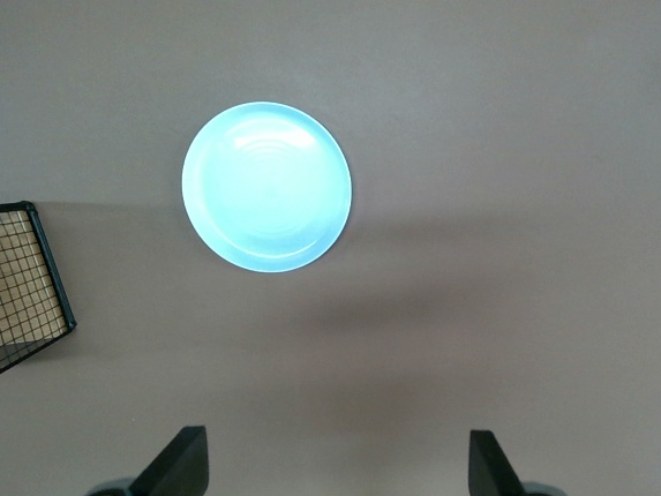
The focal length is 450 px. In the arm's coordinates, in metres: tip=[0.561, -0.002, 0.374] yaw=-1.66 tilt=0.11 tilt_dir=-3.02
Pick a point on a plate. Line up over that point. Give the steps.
Plate: pixel (265, 172)
Going straight down, the gripper lands at: (351, 257)
Gap right in the picture ≈ -0.095 m
Gap up in the picture ≈ 0.099 m
Picture right, in the arm's axes = (cos(yaw), sin(yaw)) = (cos(-1.66), sin(-1.66)) = (-0.089, -0.996)
Picture up, in the arm's axes = (-sin(yaw), cos(yaw)) = (0.996, -0.089)
Move = gap right × picture right + gap up × picture up = -0.095 × (-0.089, -0.996) + 0.099 × (0.996, -0.089) = (0.107, 0.086) m
Goal = tip + move = (0.561, -0.002) + (0.107, 0.086) = (0.668, 0.084) m
Length of the move = √(0.107² + 0.086²) = 0.137 m
Already lined up (within 0.02 m)? 0.137 ≥ 0.02, so no
